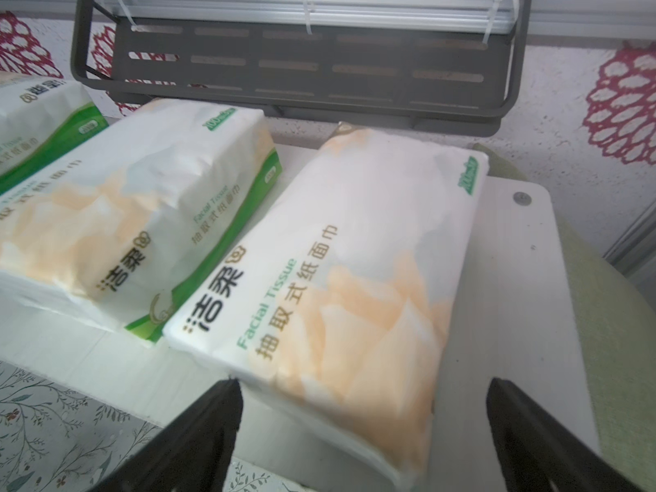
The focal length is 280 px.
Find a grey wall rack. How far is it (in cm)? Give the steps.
Pixel: (428, 80)
Opposite edges: (71, 68), (521, 68)
Size in pixels = 521 - 71 = 450 px
Real size: about 47.9 cm
Depth = focal length * real size / size in pixels = 280 * 47.9 / 450 = 29.8 cm
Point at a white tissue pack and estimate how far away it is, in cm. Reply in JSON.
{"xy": [37, 115], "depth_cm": 20.1}
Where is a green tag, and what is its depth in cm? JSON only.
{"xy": [215, 121], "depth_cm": 16.4}
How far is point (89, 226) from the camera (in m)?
0.113
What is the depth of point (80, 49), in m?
0.314
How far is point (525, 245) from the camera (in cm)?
17.2
